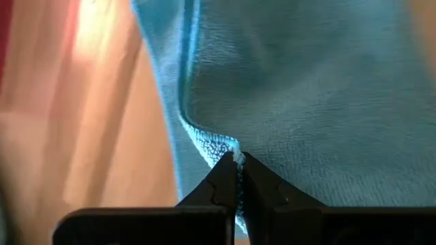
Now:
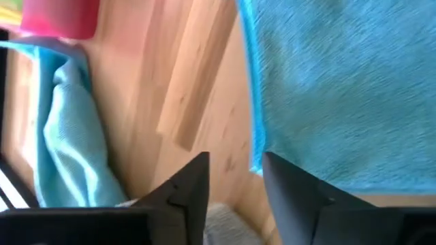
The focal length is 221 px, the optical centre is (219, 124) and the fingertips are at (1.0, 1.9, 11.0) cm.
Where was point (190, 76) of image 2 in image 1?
[93, 143]
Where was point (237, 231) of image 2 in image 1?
out of view
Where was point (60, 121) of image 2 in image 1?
out of view
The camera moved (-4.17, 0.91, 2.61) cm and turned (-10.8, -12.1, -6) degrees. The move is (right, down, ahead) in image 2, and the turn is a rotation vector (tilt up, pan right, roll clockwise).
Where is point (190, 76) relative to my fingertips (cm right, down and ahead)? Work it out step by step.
Match in image 1: (93, 143)
Lens distortion: small
With the camera's turn undone = (93, 143) rotated by (10.8, 12.1, 6) degrees = (149, 91)
Parallax in x = 149 - 190 = -41 px
Pixels from centre = 149 - 219 = -70 px
Depth = (focal length * move right - pixels from centre * move ahead) / parallax = (221 * (-4.17) - (-70) * 2.61) / (-41) = (-921.57 - (-182.7)) / (-41) = -738.87 / (-41) = 18.0 cm
Right of the camera = (x - centre x) * depth / focal length = (190 - 219) * 18.0 / 221 = -2.4 cm
Down from the camera = (y - centre y) * depth / focal length = (76 - 124) * 18.0 / 221 = -3.9 cm
Offset = (right, down, depth) - fingertips = (-2.4, -3.9, 18.0) - (1.0, 1.9, 11.0) = (-3.4, -5.8, 7.0) cm
If I closed now, would that point be between the fingertips? no
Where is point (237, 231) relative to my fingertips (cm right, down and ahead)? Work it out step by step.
Match in image 1: out of view, so can't triangulate
Depth by eye: about 16.0 cm
Right of the camera = (x - centre x) * depth / focal length = (237 - 219) * 16.0 / 221 = 1.3 cm
Down from the camera = (y - centre y) * depth / focal length = (231 - 124) * 16.0 / 221 = 7.7 cm
Offset = (right, down, depth) - fingertips = (1.3, 7.7, 16.0) - (1.0, 1.9, 11.0) = (0.3, 5.8, 5.0) cm
If I closed now, would that point be between the fingertips? no
